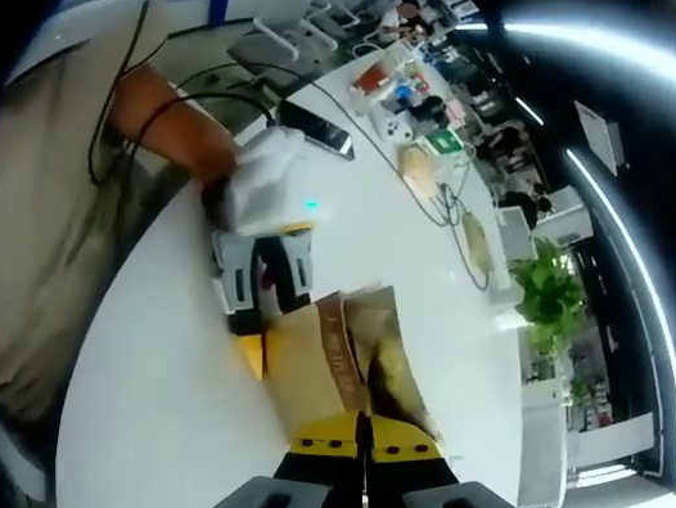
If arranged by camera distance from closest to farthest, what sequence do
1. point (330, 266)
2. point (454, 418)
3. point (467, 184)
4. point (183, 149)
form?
point (183, 149) → point (330, 266) → point (454, 418) → point (467, 184)

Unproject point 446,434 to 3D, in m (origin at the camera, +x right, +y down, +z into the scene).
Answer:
(0.191, 0.328, 0.392)

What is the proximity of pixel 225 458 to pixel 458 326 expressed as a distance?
0.543 m

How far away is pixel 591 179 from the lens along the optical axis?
3.117 m

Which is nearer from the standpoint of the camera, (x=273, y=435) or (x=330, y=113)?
(x=273, y=435)

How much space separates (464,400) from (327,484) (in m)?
0.555

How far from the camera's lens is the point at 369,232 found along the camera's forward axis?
453 mm

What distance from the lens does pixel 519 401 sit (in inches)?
29.82

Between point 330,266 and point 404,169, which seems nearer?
point 330,266

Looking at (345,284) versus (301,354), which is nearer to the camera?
(301,354)

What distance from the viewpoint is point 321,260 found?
1.164ft

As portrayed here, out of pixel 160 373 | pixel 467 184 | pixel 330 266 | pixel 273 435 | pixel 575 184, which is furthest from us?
pixel 575 184

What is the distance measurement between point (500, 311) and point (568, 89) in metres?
4.553

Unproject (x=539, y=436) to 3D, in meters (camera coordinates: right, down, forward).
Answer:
(2.032, 1.858, 1.763)

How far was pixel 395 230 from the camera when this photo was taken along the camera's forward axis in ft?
1.684

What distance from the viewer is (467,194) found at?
105.3 cm

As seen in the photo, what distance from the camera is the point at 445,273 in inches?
23.96

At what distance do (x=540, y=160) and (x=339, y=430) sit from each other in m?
6.250

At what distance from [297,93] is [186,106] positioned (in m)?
0.277

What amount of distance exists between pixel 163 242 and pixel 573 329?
0.950 metres

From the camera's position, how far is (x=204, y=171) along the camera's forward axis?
0.795 feet

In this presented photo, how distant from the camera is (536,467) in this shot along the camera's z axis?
1602 mm

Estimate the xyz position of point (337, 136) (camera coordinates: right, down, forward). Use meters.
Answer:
(-0.006, -0.220, 0.481)
